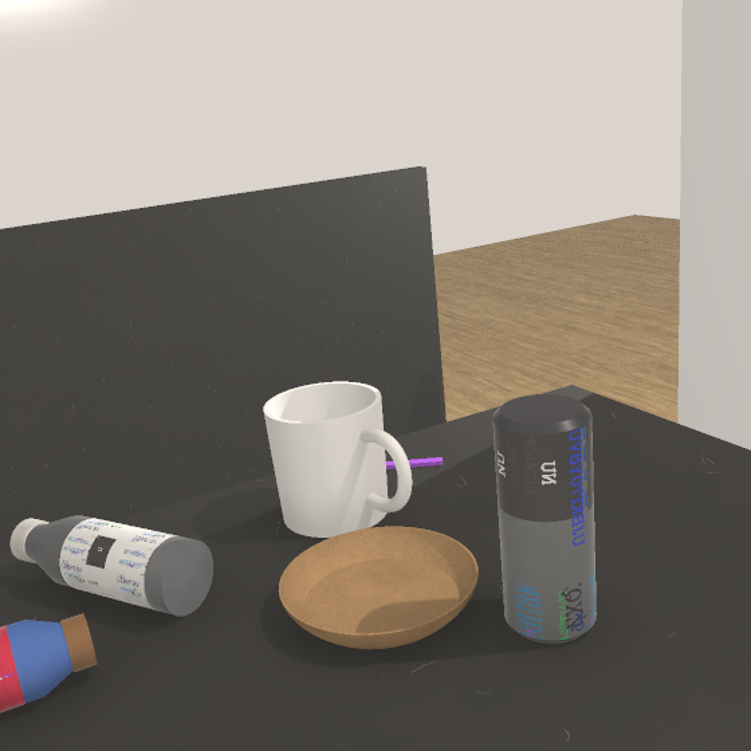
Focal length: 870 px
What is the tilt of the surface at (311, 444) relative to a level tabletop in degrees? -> 88
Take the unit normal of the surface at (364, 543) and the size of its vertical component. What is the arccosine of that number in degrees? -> 56
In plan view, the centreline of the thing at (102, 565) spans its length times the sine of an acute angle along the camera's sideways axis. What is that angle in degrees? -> 59
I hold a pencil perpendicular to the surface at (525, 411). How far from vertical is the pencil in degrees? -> 0
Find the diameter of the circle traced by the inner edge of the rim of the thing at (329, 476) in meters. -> 0.080
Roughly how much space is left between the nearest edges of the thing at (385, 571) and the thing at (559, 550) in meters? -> 0.017
